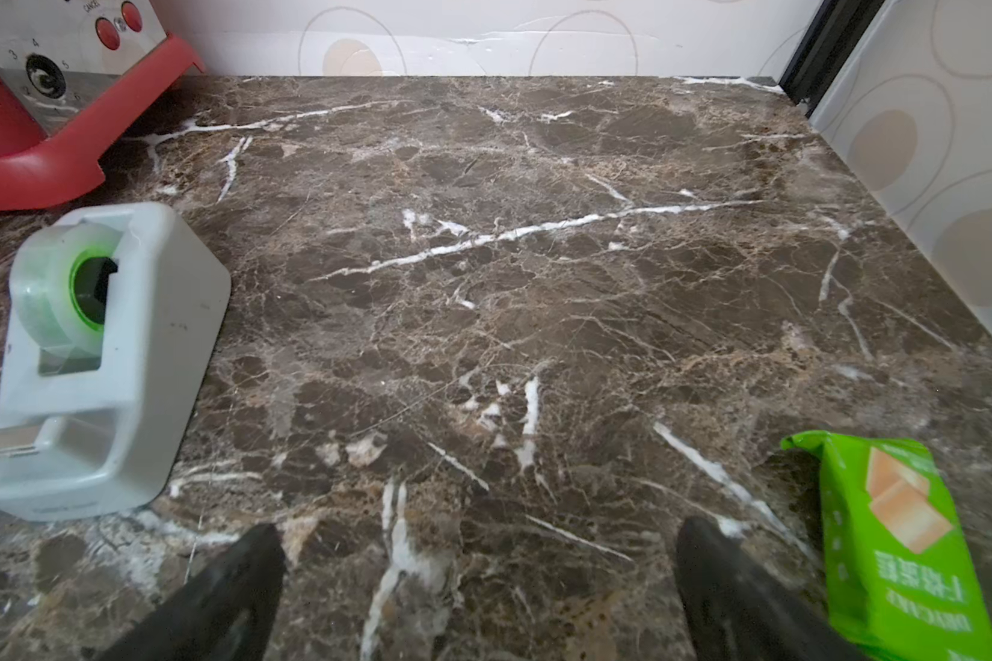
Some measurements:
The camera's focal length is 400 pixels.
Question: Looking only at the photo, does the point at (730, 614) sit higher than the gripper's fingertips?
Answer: No

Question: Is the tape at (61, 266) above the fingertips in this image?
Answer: Yes

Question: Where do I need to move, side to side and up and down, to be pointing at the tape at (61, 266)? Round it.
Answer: Left by 15 centimetres, up by 4 centimetres

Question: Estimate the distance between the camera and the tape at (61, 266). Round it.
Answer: 15 centimetres

